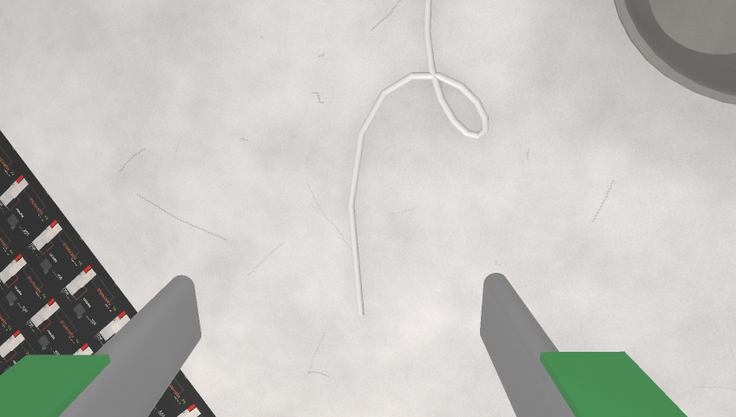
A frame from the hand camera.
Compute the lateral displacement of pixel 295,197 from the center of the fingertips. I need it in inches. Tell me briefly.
Around 1.2 in to the left.

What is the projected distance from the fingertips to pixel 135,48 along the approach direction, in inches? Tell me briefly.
About 4.9 in.

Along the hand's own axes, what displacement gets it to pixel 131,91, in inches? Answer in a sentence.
Move 4.8 in to the left, 2.5 in up and 4.7 in forward.

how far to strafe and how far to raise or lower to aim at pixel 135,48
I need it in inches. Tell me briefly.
About 4.6 in to the left and 3.4 in up.

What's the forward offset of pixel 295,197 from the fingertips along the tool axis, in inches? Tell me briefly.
3.7 in along the approach axis.

